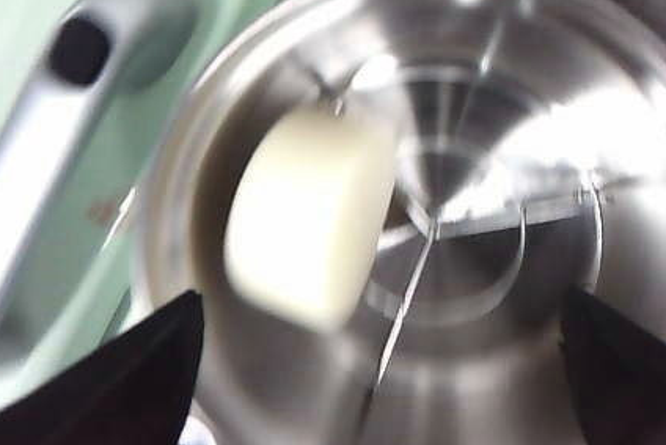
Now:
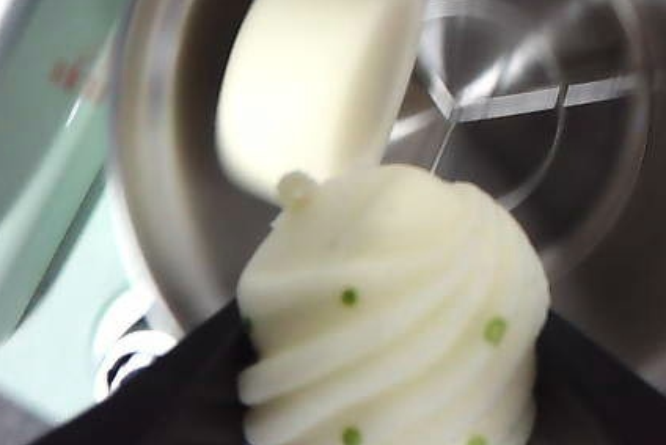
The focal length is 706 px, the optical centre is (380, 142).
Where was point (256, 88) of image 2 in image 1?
[252, 229]
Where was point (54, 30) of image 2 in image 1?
[90, 180]
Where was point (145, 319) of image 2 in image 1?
hidden
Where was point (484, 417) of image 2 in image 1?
out of view
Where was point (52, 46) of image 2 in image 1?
[89, 192]
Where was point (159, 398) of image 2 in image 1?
on the gripper
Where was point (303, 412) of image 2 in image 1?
out of view
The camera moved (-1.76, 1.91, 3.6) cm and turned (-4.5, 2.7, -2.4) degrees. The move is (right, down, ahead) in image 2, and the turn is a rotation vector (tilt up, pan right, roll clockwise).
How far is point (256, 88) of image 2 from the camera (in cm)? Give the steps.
Same point in image 1: (252, 229)
Lens distortion: small
Without the rotation = (252, 229) rotated by (4.5, -2.7, 2.4) degrees = (216, 168)
Parallax in y = 168 - 88 = 80 px
Pixels from centre = 168 - 142 = 26 px
Depth = (focal length × move down - pixels from centre × move ahead) / parallax = (706 × 1.91 - 26 × 3.6) / 80 = (1348.46 - 93.6) / 80 = 1254.86 / 80 = 15.7 cm
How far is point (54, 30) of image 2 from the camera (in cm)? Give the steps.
Same point in image 1: (90, 180)
Lens distortion: small
Without the rotation = (90, 180) rotated by (4.5, -2.7, 2.4) degrees = (50, 112)
Parallax in y = 112 - 30 = 82 px
Pixels from centre = 112 - 142 = -30 px
Depth = (focal length × move down - pixels from centre × move ahead) / parallax = (706 × 1.91 - (-30) × 3.6) / 82 = (1348.46 - (-108)) / 82 = 1456.46 / 82 = 17.8 cm
